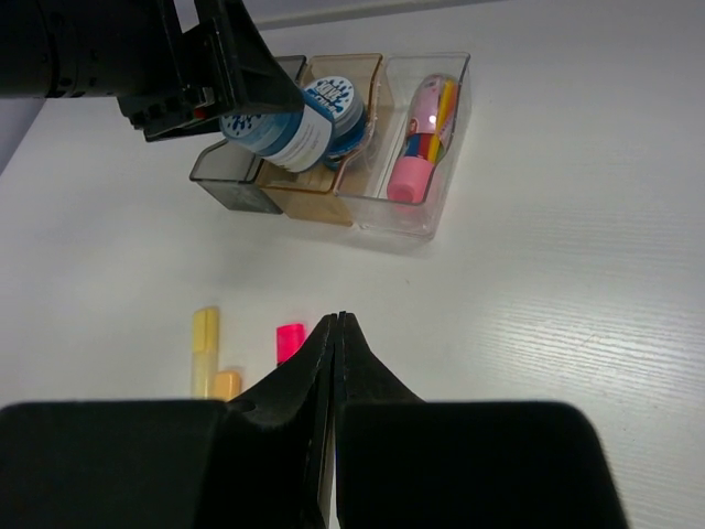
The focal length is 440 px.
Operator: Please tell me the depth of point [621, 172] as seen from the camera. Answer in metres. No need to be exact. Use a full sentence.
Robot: Point [621, 172] lies at roughly 0.36 m from the camera.
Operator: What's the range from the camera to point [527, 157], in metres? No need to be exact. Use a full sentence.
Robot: Point [527, 157] sits 0.39 m from the camera.
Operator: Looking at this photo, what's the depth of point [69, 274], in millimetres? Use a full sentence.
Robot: The z-distance from the camera to point [69, 274] is 520 mm.
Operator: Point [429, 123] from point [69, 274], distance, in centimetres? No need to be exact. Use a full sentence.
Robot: The actual distance between point [429, 123] and point [69, 274] is close to 45 cm.
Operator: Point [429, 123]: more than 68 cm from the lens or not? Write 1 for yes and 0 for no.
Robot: 0
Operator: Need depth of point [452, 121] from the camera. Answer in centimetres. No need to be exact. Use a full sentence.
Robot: Relative to the camera, point [452, 121] sits at a depth of 39 cm.
